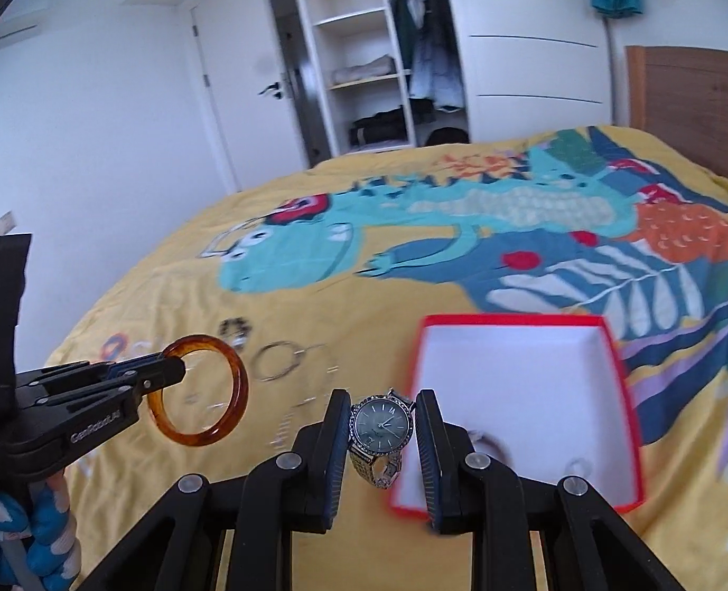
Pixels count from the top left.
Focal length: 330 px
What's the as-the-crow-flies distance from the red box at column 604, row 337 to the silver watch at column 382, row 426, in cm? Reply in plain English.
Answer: The distance of the red box at column 604, row 337 from the silver watch at column 382, row 426 is about 29.4 centimeters.
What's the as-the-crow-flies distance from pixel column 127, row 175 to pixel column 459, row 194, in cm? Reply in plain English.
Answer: The distance of pixel column 127, row 175 from pixel column 459, row 194 is about 185.1 centimeters.
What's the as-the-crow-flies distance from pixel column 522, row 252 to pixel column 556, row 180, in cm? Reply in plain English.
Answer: The distance of pixel column 522, row 252 from pixel column 556, row 180 is about 41.2 centimeters.
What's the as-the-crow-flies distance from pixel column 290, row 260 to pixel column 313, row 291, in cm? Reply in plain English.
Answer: The distance of pixel column 290, row 260 from pixel column 313, row 291 is about 14.3 centimeters.
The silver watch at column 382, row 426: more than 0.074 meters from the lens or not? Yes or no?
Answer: Yes
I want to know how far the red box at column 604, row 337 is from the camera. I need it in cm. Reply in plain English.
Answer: The red box at column 604, row 337 appears at a camera distance of 27.2 centimeters.
